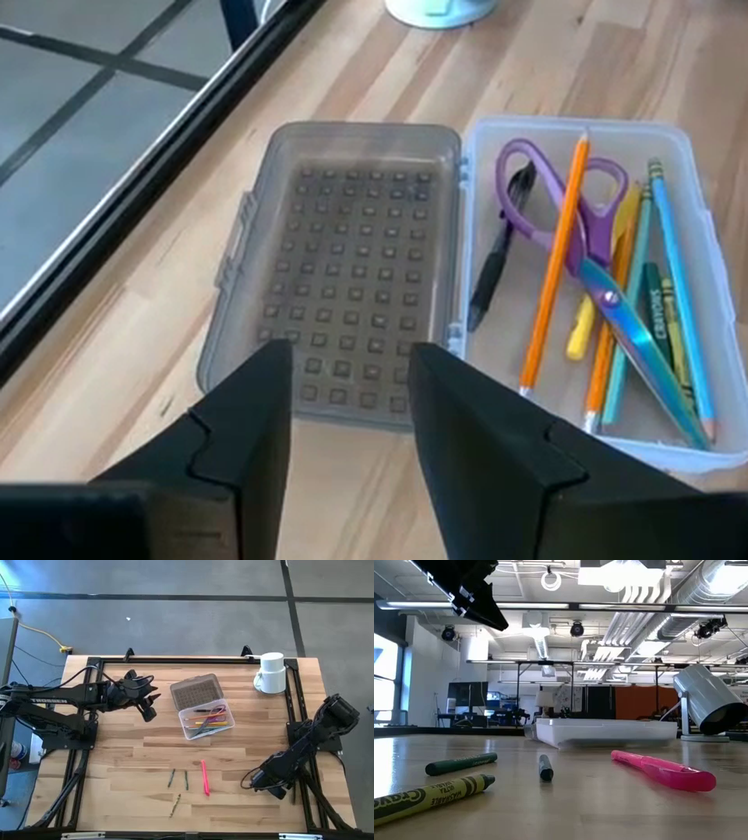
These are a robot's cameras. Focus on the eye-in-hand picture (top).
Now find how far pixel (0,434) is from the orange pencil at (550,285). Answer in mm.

334 mm

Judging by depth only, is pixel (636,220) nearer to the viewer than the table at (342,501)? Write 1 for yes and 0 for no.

0

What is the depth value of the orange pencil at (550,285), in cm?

34.1 cm

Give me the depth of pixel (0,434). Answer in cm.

32.5 cm

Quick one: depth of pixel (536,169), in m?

0.413 m

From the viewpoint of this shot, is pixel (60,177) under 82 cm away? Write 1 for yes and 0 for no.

0

